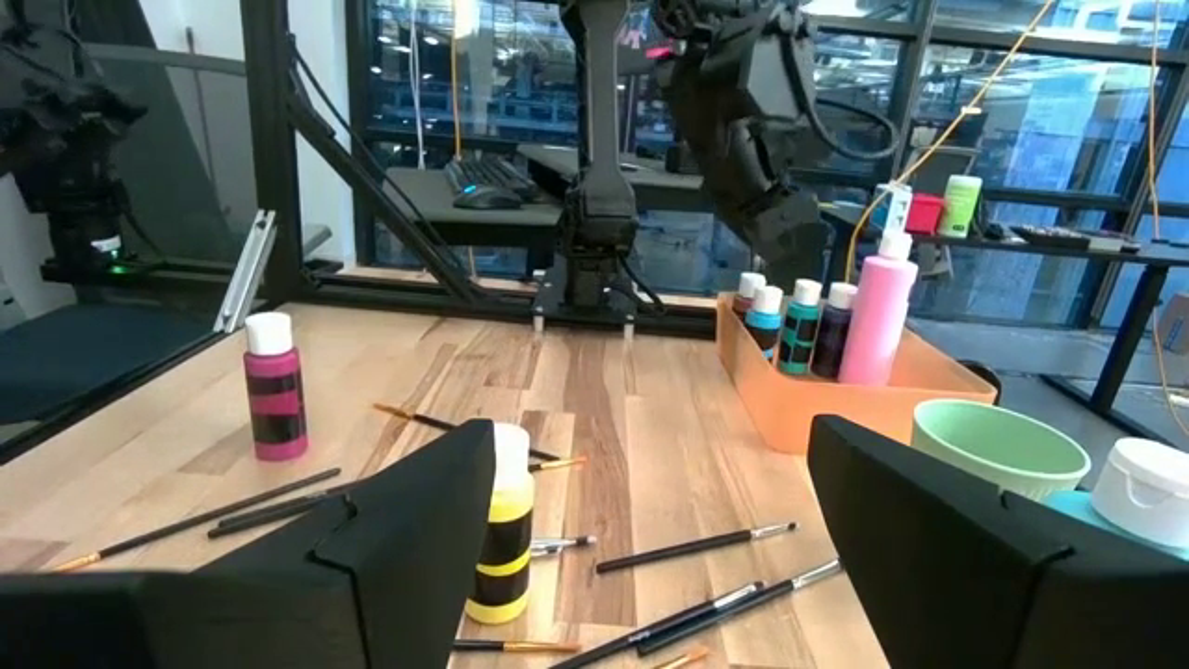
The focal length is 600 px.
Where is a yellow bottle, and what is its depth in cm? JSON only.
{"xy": [496, 601], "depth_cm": 29.8}
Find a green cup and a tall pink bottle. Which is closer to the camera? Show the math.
Green cup: at (976, 435), depth ≈ 35.1 cm
Tall pink bottle: at (888, 272), depth ≈ 57.4 cm
Compare the depths: 35.1 < 57.4
Closer to the camera: green cup
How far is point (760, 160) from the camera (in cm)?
50.1
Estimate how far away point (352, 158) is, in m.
0.68
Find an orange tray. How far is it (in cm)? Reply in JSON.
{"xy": [786, 400], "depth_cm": 47.4}
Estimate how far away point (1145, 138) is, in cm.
342.5
